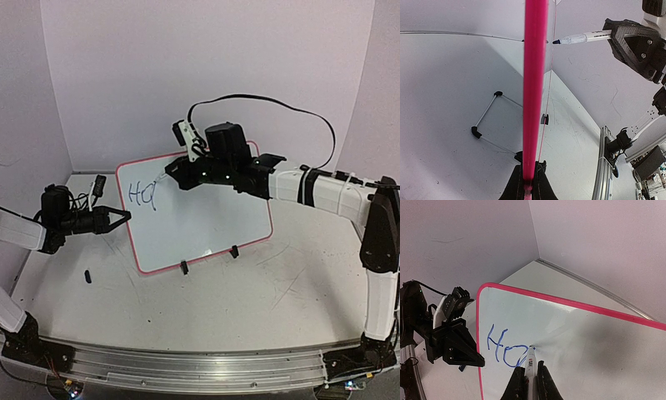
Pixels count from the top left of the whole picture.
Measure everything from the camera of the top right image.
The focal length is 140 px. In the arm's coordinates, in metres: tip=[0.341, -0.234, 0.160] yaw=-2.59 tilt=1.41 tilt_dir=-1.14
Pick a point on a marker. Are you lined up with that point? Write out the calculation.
Marker: at (578, 38)
Going straight down, the gripper lands at: (467, 195)
Offset right in the picture ≈ -0.004 m
Offset up in the picture ≈ 0.091 m
Picture right, in the arm's axes = (cos(yaw), sin(yaw)) = (cos(-2.59), sin(-2.59)) = (-0.852, -0.524)
Picture up, in the arm's axes = (-sin(yaw), cos(yaw)) = (0.524, -0.852)
Move = offset right * picture right + offset up * picture up = -0.004 * (-0.852, -0.524) + 0.091 * (0.524, -0.852) = (0.051, -0.075) m
Goal = tip + move = (0.341, -0.234) + (0.051, -0.075) = (0.392, -0.309) m
Length of the move = sqrt(0.051^2 + (-0.075)^2) = 0.091 m
Lined up (within 0.02 m)? 0.091 >= 0.02, so no
